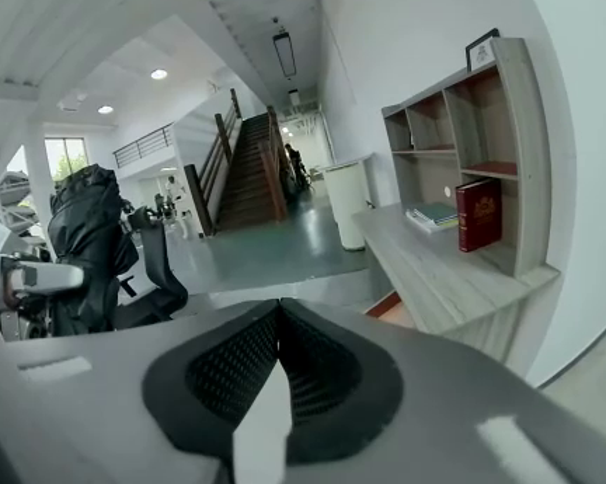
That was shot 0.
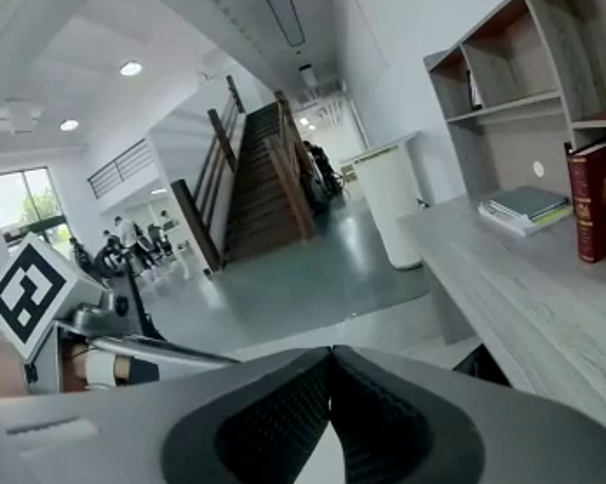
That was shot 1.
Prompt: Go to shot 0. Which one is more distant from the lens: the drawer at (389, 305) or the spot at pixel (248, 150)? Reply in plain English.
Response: Of the two, the drawer at (389, 305) and the spot at pixel (248, 150), the farther is the spot at pixel (248, 150).

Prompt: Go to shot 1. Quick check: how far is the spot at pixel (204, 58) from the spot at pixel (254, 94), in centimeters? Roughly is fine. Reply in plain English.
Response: The distance of the spot at pixel (204, 58) from the spot at pixel (254, 94) is about 142 cm.

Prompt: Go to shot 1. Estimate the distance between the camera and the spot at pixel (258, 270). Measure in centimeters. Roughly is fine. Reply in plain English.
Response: The spot at pixel (258, 270) has a depth from the camera of 285 cm.

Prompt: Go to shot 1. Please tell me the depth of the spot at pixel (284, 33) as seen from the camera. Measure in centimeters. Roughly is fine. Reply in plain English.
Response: The distance from the camera to the spot at pixel (284, 33) is 234 cm.

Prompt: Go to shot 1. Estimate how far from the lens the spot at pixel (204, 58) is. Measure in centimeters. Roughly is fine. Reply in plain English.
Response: In camera coordinates, the spot at pixel (204, 58) has a depth of 492 cm.

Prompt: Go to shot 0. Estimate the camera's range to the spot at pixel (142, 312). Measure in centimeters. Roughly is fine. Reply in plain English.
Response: The spot at pixel (142, 312) sits 121 cm from the camera.

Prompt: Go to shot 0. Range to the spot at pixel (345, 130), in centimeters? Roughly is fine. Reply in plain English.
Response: The distance between the lens and the spot at pixel (345, 130) is 275 cm.

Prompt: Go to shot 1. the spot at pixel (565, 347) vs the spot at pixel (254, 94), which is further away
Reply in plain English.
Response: Depth comparison of the spot at pixel (565, 347) and the spot at pixel (254, 94): the farther is the spot at pixel (254, 94).

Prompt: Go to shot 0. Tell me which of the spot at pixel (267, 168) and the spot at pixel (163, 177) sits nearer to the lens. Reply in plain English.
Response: Between the spot at pixel (267, 168) and the spot at pixel (163, 177), the lens is nearest to the spot at pixel (267, 168).

